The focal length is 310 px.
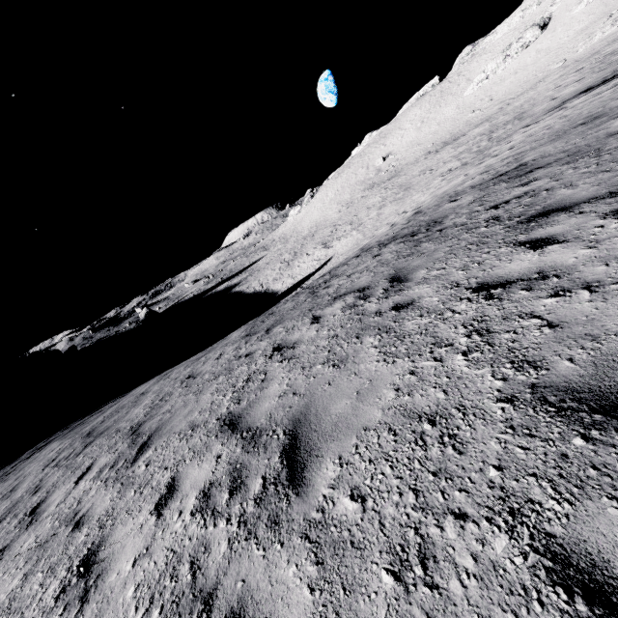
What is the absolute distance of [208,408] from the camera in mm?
5719

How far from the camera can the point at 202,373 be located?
28.7 ft

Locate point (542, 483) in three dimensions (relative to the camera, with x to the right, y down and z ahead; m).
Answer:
(1.32, 0.99, 1.75)

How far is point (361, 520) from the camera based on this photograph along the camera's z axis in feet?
7.06

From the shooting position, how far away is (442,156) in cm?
3959

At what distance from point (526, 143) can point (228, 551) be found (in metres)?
17.2

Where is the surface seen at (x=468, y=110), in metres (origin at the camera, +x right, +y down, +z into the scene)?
(26.76, -33.23, 51.75)

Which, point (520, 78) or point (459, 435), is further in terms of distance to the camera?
point (520, 78)

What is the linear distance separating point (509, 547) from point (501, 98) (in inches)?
2387

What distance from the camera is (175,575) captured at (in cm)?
265

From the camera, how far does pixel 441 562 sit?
170 cm

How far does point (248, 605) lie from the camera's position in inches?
81.9

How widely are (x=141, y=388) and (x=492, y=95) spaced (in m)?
62.5

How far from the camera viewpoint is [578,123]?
10281mm

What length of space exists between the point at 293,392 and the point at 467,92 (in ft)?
231

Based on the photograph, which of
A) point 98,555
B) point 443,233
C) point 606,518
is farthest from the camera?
point 443,233

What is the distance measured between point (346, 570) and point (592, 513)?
4.54 feet

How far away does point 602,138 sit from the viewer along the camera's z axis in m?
7.02

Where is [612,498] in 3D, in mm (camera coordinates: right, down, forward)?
(1505, 940, 1531)

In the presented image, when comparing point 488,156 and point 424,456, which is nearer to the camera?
point 424,456

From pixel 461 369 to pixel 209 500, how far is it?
2908 millimetres

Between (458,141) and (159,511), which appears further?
(458,141)

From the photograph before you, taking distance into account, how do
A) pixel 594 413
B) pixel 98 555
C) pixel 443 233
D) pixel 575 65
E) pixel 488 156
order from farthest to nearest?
pixel 575 65, pixel 488 156, pixel 443 233, pixel 98 555, pixel 594 413
